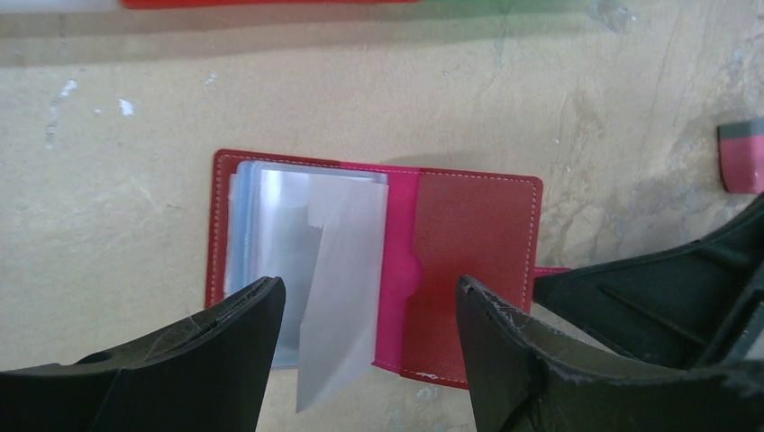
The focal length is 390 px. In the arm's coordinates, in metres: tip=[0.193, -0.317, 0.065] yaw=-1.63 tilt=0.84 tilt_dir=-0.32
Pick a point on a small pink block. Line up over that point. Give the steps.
Small pink block: at (741, 150)
Where the gripper would land: (343, 266)
Gap right in the picture: about 0.265 m
Gap up in the picture: about 0.071 m
Picture right, in the arm's axes = (cos(yaw), sin(yaw)) = (cos(-1.63), sin(-1.63)) = (-0.059, -0.998)
Picture up, in the arm's axes = (-sin(yaw), cos(yaw)) = (0.998, -0.059)
Move = gap right * picture right + gap up * picture up = 0.265 * (-0.059, -0.998) + 0.071 * (0.998, -0.059) = (0.055, -0.269) m
Goal = tip + move = (0.193, -0.317) + (0.055, -0.269) = (0.248, -0.586) m
Distance to move = sqrt(0.055^2 + (-0.269)^2) = 0.275 m
Lined up to begin with (within 0.02 m)? 0.275 >= 0.02, so no
